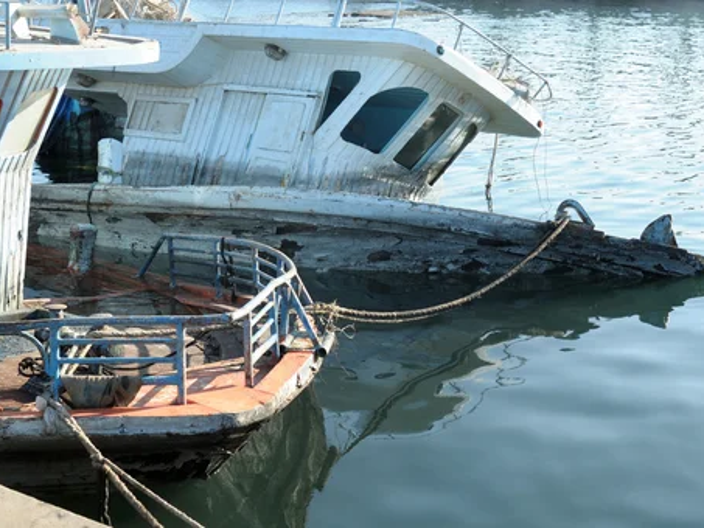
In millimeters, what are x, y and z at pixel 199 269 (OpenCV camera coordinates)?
(-1981, 71, 14689)

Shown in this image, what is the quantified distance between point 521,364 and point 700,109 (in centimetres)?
1726

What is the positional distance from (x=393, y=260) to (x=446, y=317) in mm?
1459

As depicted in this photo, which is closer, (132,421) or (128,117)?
(132,421)

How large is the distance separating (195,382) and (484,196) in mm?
11717

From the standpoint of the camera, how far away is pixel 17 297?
971 cm

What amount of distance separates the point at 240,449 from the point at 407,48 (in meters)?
6.70

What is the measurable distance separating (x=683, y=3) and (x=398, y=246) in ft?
153

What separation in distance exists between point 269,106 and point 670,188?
25.3 ft

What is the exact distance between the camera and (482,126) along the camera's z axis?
51.5 ft

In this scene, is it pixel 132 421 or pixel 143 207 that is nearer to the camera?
pixel 132 421

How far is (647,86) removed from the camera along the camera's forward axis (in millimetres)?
30583

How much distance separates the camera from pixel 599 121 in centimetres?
2565

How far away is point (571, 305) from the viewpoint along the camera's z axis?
1340cm

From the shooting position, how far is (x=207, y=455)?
25.5ft

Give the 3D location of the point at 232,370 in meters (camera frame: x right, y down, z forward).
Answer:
(-0.90, 0.80, 8.51)

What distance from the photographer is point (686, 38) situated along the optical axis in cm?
4170

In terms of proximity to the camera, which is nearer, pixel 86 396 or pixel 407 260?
pixel 86 396

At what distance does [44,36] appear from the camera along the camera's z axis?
962 cm

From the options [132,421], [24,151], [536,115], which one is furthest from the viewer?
[536,115]

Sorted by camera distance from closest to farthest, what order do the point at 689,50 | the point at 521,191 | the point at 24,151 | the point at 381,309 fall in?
the point at 24,151, the point at 381,309, the point at 521,191, the point at 689,50

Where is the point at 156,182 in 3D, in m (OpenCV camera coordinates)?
(-2.77, -1.16, 15.99)

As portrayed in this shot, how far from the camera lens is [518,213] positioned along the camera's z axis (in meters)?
17.9
